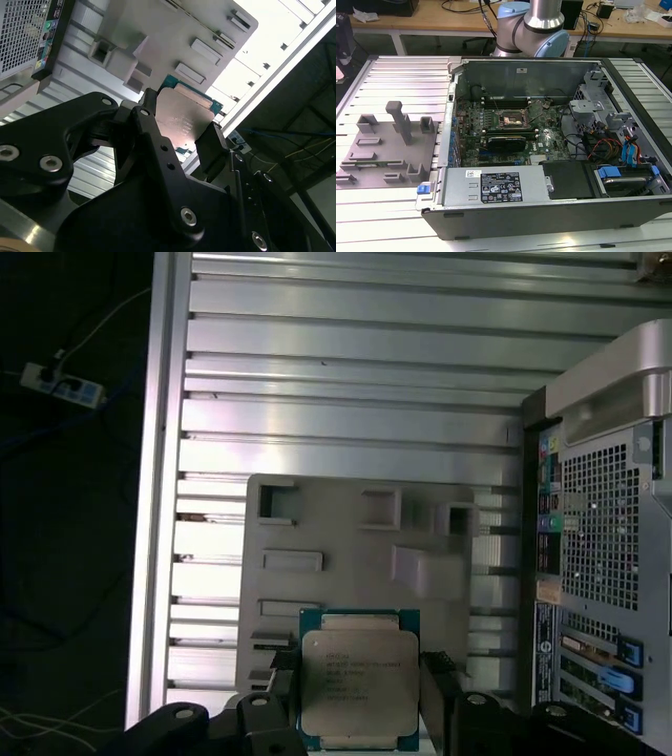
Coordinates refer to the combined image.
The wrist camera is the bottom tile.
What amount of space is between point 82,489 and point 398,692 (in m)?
1.31

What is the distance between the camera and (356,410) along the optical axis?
1.337 ft

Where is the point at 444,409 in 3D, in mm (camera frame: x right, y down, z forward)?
(109, -100, 414)

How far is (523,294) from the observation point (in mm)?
418

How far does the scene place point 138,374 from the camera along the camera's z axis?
48.38 inches

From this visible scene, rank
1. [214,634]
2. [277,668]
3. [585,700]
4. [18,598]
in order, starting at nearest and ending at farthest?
[277,668] < [585,700] < [214,634] < [18,598]

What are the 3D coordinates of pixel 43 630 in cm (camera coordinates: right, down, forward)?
(-84.6, 35.1, 118.7)

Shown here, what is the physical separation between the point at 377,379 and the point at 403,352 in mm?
38

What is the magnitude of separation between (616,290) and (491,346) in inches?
5.70

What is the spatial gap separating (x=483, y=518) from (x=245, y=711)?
35.1 cm

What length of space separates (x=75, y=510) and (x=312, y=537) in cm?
108.9

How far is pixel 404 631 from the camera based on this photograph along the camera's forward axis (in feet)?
0.49

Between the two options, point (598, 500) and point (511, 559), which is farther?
point (511, 559)

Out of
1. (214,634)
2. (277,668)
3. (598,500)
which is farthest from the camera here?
(214,634)

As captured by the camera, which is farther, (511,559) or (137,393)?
(137,393)

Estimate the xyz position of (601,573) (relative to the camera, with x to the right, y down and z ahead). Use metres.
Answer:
(0.192, 0.046, 0.297)

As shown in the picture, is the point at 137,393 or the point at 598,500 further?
the point at 137,393

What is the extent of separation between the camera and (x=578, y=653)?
0.34 m

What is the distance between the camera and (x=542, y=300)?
41.8 centimetres

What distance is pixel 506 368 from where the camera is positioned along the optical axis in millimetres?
414

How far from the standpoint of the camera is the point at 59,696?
1.19m

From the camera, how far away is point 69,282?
124.1 centimetres

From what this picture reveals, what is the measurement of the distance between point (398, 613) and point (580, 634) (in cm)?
24.3
